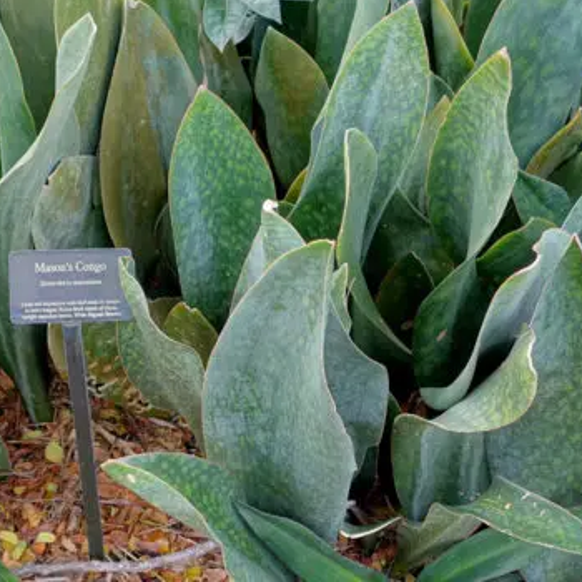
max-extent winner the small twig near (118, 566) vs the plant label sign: the small twig
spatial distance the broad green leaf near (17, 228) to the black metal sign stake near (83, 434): 0.2 m
